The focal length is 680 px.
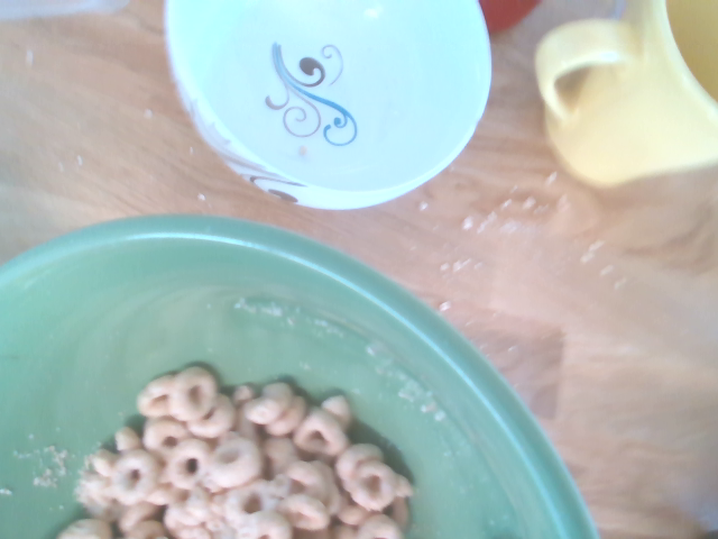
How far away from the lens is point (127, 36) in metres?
0.328

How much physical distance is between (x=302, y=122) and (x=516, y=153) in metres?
0.124

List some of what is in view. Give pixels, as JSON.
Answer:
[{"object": "cereal", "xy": [241, 460]}]

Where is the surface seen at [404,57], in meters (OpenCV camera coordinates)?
(0.022, -0.102, 0.339)

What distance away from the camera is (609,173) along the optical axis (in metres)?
0.369

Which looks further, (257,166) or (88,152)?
(88,152)

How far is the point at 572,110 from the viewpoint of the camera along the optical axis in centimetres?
34.4

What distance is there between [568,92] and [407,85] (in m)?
0.079

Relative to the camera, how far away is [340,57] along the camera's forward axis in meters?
0.348

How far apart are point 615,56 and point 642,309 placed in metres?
0.166

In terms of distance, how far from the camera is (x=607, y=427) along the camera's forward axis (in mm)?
377

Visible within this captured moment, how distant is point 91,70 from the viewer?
0.321 m

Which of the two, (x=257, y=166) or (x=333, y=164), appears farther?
(x=333, y=164)

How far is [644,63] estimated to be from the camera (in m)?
0.278

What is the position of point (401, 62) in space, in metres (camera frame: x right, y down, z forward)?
(0.020, -0.101, 0.341)

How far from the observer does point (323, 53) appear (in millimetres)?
347

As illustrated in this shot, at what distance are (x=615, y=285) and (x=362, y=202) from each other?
192 mm
